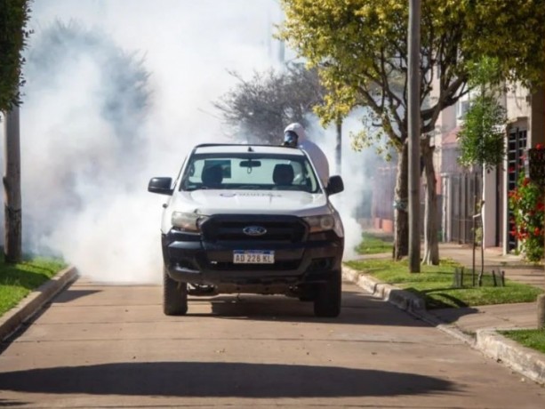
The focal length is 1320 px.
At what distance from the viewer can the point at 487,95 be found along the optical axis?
28316 millimetres

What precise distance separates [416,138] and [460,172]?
1601 cm

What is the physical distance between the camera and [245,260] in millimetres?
14732

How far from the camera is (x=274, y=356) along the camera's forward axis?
37.7 feet

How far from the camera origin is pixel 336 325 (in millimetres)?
14402

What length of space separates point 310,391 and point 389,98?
624 inches

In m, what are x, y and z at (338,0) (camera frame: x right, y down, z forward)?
(1.19, -3.68, 23.86)

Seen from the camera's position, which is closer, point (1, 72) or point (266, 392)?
point (266, 392)

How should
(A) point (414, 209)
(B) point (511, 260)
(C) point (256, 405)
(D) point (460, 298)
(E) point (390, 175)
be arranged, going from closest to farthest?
(C) point (256, 405) → (D) point (460, 298) → (A) point (414, 209) → (B) point (511, 260) → (E) point (390, 175)

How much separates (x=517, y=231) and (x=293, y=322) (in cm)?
1157

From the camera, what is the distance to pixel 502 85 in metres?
29.1

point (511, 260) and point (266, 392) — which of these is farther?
point (511, 260)

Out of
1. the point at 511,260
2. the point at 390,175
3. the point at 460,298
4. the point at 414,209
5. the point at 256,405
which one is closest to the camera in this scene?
the point at 256,405

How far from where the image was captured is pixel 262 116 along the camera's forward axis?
189 feet

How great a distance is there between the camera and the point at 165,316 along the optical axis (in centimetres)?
1532

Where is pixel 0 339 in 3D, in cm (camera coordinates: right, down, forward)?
(-271, 134, 1314)

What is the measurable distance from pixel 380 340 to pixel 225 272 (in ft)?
7.70

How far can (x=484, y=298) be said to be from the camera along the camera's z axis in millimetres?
16178

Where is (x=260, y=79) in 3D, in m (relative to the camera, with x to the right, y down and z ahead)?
(-0.55, -5.51, 58.34)

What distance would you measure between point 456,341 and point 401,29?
11.7 m

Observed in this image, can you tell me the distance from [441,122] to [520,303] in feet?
107

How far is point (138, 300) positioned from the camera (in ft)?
57.4

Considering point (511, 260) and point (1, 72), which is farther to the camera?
point (511, 260)
